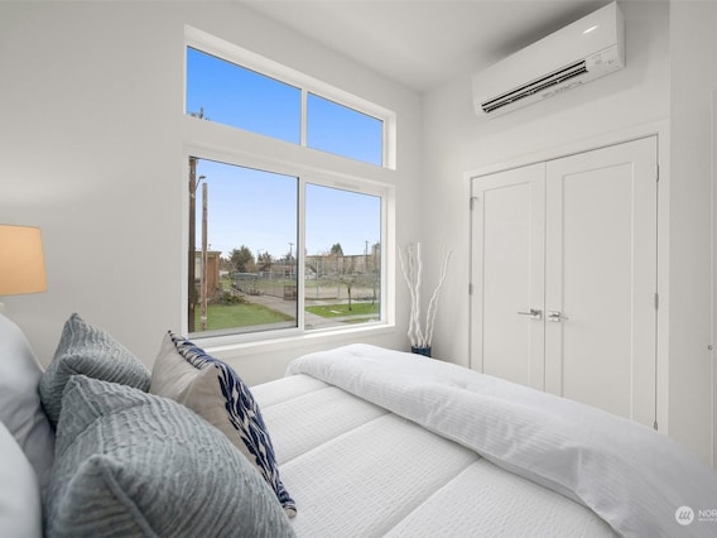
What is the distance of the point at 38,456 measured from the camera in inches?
25.7

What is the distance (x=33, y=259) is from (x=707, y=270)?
117 inches

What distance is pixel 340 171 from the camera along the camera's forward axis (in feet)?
9.64

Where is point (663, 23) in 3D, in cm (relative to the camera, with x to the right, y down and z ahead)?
(183, -148, 202)

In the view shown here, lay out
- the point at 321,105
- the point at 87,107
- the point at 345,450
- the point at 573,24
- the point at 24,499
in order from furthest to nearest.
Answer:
the point at 321,105 → the point at 573,24 → the point at 87,107 → the point at 345,450 → the point at 24,499

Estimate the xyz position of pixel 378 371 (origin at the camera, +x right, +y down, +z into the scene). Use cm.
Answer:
(9, 44, 146)

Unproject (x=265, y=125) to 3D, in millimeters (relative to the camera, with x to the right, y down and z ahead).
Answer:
(-721, -1118, 2679)

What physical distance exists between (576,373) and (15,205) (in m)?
3.44

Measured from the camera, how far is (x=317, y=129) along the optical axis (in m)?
2.96

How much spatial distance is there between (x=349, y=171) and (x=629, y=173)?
202 centimetres

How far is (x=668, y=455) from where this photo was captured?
89cm

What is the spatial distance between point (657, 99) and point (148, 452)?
9.59 feet

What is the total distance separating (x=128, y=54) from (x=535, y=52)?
2627 mm

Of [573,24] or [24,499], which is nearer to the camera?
[24,499]

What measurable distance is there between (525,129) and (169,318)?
2.89 m

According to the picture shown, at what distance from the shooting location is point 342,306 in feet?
10.6

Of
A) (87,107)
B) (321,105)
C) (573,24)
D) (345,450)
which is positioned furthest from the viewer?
(321,105)

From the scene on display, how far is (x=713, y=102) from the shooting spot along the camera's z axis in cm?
156

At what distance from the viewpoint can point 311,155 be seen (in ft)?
9.07

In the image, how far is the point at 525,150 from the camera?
8.72 ft

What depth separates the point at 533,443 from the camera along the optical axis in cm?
93

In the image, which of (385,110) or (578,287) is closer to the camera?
(578,287)
